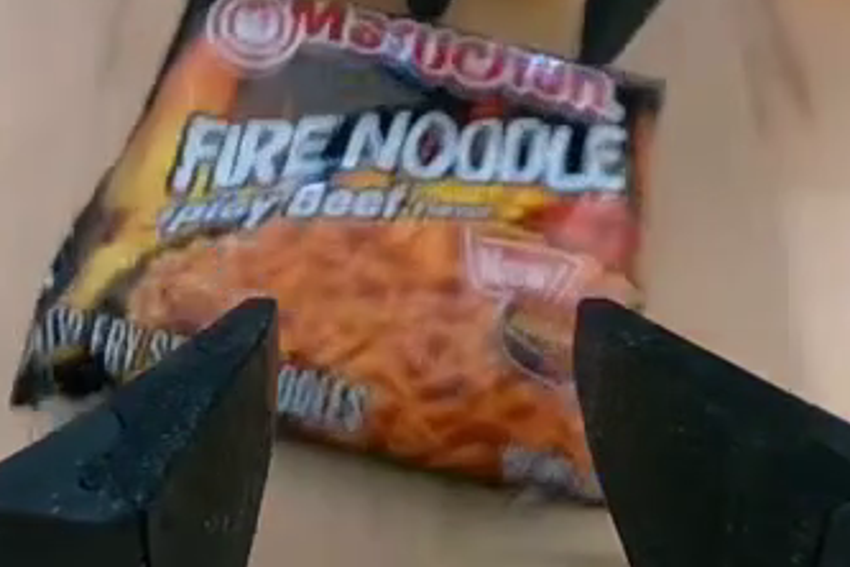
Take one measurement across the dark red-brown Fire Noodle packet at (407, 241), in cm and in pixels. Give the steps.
Real span ≈ 12.5 cm
Edge pixels: (97, 187), (637, 282)
Span in pixels = √((637 - 97)² + (282 - 187)²) = 548 px
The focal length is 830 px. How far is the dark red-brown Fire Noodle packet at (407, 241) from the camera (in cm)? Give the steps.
Depth = focal length × real span / span in pixels = 830 × 12.5 / 548 = 18.9 cm
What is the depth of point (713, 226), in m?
0.224
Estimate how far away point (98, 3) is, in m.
0.240
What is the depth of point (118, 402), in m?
0.075
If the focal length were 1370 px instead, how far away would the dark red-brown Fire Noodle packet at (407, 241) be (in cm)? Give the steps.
Depth = focal length × real span / span in pixels = 1370 × 12.5 / 548 = 31.2 cm
